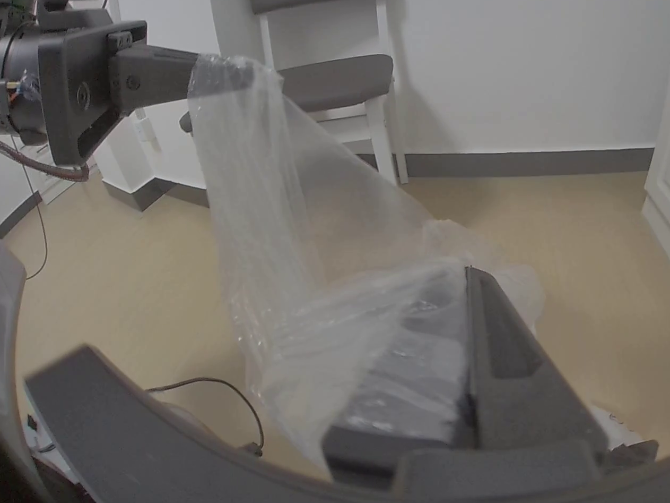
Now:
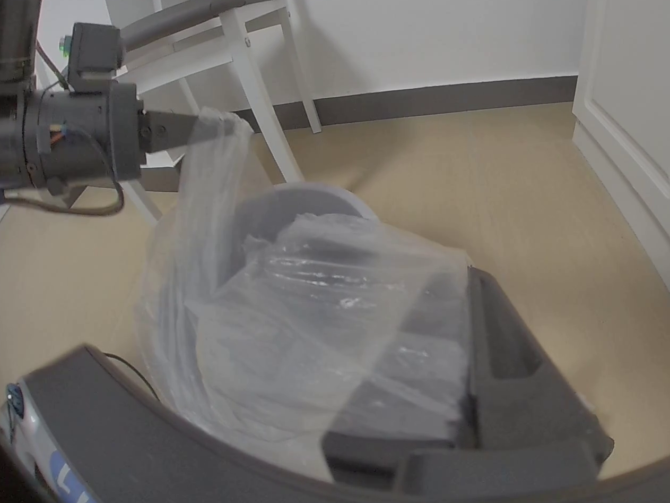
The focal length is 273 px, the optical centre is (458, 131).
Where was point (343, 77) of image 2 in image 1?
[435, 137]
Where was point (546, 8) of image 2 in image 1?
[624, 87]
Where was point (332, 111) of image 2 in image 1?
[421, 166]
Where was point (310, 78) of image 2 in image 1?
[404, 135]
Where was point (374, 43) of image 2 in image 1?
[467, 110]
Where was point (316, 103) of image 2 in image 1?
[406, 157]
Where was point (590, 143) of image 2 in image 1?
[659, 217]
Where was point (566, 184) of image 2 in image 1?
[635, 255]
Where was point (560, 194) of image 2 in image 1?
[630, 263]
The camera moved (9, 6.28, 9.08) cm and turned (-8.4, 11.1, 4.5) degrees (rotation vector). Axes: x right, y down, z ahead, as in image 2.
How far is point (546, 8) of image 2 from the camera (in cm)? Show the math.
Match in image 1: (624, 87)
Lens distortion: too large to triangulate
Depth by eye ≈ 70.9 cm
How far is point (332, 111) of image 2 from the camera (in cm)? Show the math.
Match in image 1: (421, 166)
Lens distortion: too large to triangulate
Depth by eye ≈ 79.9 cm
